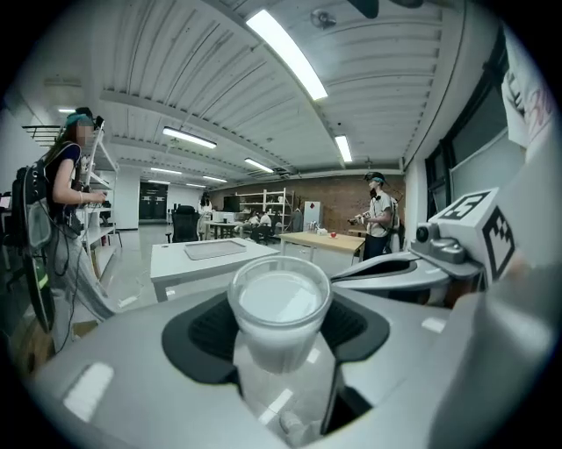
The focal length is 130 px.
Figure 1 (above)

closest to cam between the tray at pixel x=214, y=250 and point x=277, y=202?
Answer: The tray at pixel x=214, y=250.
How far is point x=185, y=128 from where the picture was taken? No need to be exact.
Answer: 2.1 m.
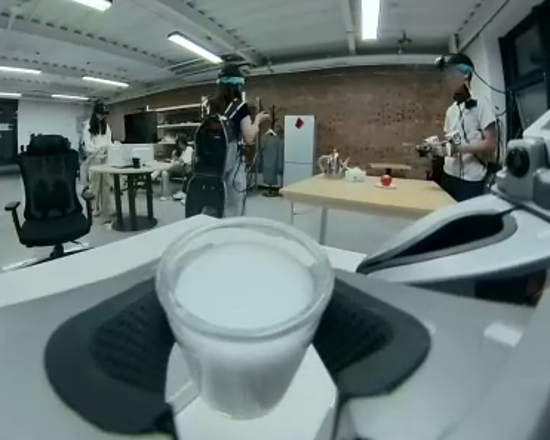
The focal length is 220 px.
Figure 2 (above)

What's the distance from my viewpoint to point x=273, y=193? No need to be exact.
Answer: 4.0 m.
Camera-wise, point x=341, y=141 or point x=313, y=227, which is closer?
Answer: Point x=313, y=227.
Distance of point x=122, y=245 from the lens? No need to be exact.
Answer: 0.5 m.
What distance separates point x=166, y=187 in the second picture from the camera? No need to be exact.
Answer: 3.3 m.
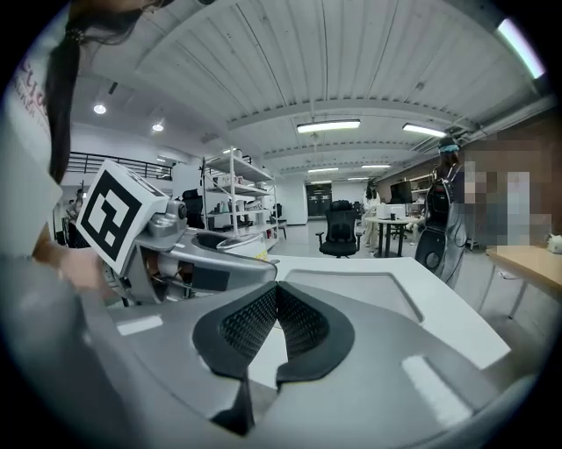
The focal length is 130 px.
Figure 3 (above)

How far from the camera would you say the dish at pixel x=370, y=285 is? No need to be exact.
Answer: 0.3 m.
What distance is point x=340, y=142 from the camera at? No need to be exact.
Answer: 3.2 m.
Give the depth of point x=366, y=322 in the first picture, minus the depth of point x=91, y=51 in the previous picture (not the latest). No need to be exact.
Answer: -2.4 m.
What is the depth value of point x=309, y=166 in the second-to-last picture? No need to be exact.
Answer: 3.5 m.
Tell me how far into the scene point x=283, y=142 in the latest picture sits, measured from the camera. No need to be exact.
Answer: 3.2 m.
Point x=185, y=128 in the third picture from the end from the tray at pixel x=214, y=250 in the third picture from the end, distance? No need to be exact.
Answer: 3.0 m.
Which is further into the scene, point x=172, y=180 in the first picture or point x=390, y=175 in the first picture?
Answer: Point x=172, y=180 in the first picture.
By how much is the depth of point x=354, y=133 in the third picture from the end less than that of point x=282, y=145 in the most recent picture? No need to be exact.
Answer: 1.2 m.
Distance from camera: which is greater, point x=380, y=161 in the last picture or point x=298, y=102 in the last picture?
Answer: Point x=380, y=161 in the last picture.
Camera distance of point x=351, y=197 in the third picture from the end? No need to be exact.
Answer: 3.8 m.
